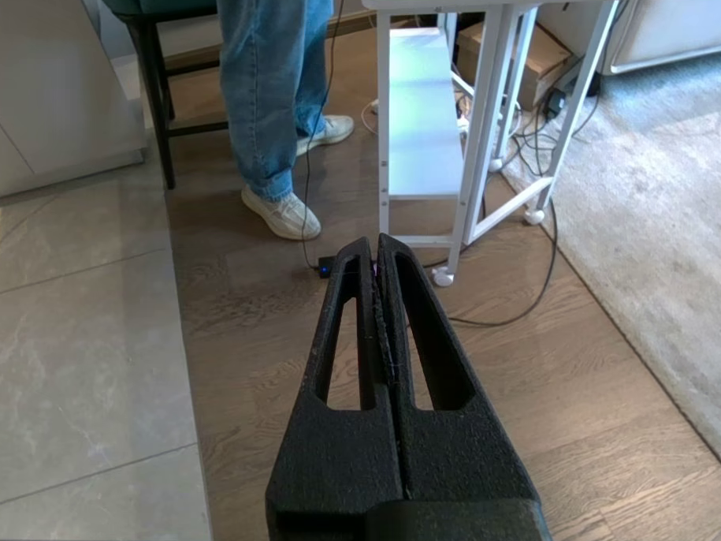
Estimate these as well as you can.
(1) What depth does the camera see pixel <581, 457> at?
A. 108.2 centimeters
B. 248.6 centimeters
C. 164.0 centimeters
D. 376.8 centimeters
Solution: A. 108.2 centimeters
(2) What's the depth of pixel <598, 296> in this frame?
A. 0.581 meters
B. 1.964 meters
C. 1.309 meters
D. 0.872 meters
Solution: C. 1.309 meters
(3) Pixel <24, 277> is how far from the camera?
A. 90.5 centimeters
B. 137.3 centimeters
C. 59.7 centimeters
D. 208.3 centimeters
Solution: B. 137.3 centimeters
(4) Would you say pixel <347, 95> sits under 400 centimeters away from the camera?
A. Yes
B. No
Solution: A. Yes
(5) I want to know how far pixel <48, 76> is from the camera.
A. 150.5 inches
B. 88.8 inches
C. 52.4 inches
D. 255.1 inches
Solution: C. 52.4 inches
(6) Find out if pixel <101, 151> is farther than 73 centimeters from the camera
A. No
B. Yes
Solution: B. Yes
